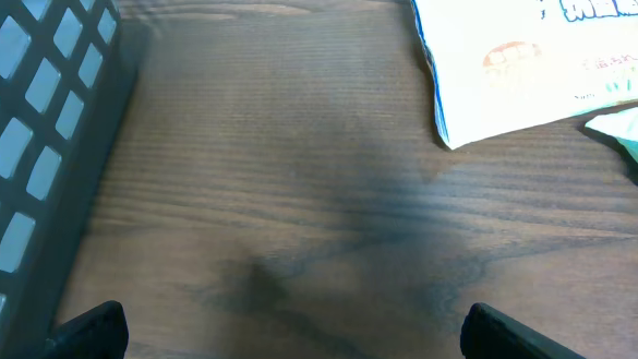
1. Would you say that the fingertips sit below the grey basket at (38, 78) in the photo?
Yes.
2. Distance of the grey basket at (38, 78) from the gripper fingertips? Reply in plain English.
Estimated at 161 mm.
